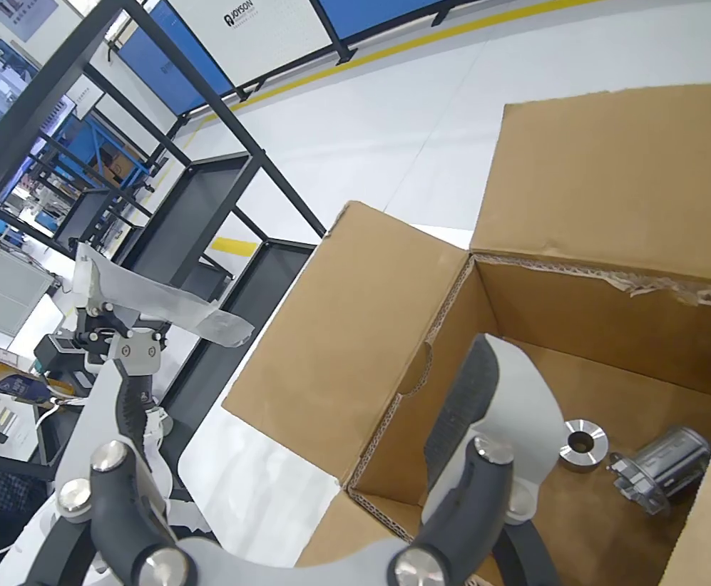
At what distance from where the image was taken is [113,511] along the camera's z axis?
0.057m

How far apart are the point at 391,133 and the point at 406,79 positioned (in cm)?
46.9

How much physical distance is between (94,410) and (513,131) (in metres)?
0.336

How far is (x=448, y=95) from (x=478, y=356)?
2014 mm

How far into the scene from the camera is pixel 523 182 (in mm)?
286

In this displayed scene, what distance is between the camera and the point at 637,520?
0.286m

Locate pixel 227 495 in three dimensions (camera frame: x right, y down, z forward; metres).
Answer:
(-0.202, 0.322, 0.490)

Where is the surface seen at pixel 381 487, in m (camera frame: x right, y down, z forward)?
(0.023, 0.181, 0.302)

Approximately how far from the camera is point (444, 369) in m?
0.332

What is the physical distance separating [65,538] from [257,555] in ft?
1.553

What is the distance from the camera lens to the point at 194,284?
1668mm

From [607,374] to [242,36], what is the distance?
3.523 m

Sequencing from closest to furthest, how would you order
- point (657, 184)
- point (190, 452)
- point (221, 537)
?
point (657, 184)
point (221, 537)
point (190, 452)

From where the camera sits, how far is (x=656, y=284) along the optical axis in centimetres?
24.3

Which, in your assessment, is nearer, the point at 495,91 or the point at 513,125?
the point at 513,125

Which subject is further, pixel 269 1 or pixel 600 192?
pixel 269 1

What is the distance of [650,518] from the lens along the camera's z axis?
0.283m

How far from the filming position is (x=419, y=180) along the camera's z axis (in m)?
1.582

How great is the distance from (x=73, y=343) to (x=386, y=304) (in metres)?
0.362

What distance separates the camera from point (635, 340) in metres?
0.301

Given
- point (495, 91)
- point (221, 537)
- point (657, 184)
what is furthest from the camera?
point (495, 91)

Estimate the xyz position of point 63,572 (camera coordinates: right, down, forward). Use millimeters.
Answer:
(-61, 58, 56)

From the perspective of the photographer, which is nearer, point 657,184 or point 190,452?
point 657,184
